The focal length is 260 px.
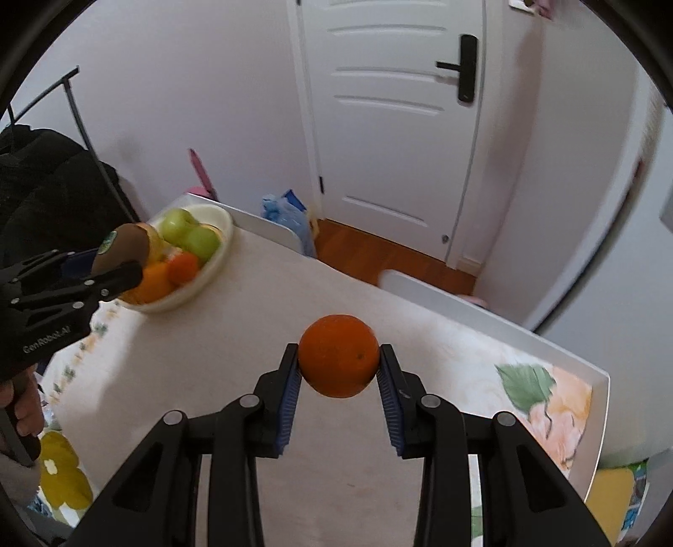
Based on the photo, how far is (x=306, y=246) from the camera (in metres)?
0.987

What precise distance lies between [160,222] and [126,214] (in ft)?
0.895

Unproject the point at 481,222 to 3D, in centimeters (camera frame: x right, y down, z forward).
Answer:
(62.4, -28.1, 96.9)

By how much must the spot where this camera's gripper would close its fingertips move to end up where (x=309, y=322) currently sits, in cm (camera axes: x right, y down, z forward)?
(-2.8, -0.2, 11.6)

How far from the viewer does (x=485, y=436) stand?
0.205 feet

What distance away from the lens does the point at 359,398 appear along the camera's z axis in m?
0.197

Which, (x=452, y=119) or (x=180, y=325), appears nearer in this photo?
(x=180, y=325)

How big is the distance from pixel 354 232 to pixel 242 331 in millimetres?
1272

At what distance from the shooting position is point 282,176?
1168 mm

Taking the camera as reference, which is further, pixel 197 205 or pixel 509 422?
pixel 197 205

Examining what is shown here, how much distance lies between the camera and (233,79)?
0.676 meters

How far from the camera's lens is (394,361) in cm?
10.4

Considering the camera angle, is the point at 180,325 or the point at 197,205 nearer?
the point at 180,325

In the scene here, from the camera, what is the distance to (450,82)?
626 mm

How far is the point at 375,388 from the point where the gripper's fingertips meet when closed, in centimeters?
9.1

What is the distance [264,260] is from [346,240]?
1141mm

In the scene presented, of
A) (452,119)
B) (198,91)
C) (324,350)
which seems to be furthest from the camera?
(452,119)

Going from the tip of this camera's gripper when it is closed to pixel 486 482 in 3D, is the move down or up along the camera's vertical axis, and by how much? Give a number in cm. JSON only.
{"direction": "down", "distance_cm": 2.4}

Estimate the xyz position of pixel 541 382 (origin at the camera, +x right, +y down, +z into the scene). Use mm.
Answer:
(191, 89, 173)

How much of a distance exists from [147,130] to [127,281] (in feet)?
2.511

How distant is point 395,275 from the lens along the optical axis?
0.763ft

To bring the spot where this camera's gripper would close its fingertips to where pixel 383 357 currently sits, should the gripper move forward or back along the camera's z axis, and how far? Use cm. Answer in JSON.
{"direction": "back", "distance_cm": 2.0}

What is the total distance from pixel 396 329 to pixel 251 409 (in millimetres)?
180

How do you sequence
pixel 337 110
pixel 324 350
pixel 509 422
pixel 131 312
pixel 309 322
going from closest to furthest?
pixel 509 422
pixel 324 350
pixel 309 322
pixel 131 312
pixel 337 110

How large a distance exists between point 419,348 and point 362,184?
44.93 inches

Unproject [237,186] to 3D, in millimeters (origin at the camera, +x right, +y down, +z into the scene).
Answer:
(-422, -424, 968)

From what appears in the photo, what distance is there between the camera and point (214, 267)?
27.1 cm
